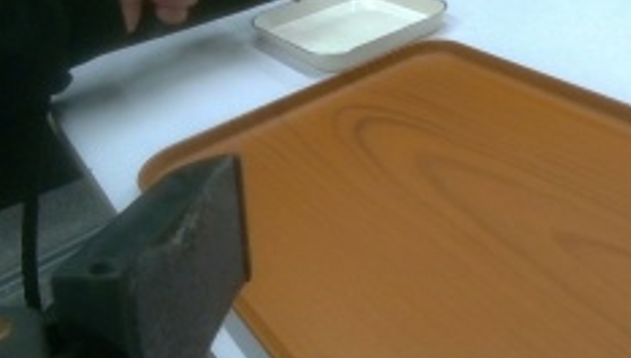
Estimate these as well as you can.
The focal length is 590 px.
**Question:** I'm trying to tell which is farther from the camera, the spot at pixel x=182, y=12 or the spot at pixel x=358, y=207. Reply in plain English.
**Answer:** That would be the spot at pixel x=182, y=12.

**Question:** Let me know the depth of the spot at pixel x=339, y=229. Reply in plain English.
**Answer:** 368 mm from the camera.

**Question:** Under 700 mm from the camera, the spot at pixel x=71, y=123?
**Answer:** yes

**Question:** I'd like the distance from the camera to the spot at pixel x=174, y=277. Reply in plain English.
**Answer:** The spot at pixel x=174, y=277 sits about 72 mm away.

